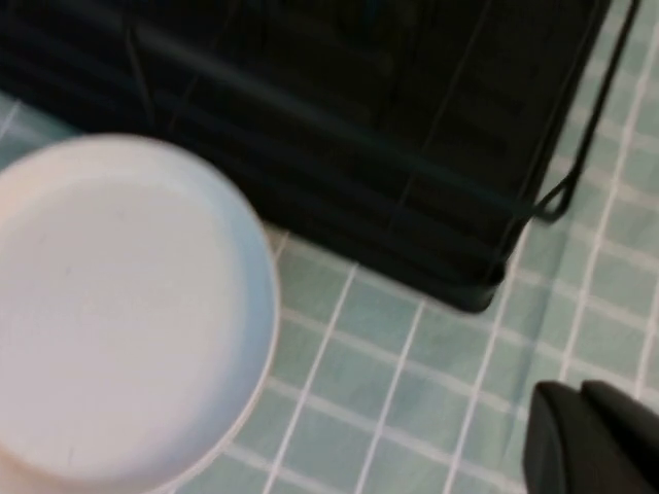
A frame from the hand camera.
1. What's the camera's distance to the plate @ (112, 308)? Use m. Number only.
0.368
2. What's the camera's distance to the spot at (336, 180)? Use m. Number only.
0.407
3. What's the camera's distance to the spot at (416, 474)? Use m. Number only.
0.366
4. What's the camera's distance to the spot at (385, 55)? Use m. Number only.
0.438
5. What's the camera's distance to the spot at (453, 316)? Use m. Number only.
0.401
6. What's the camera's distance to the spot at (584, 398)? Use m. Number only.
0.104
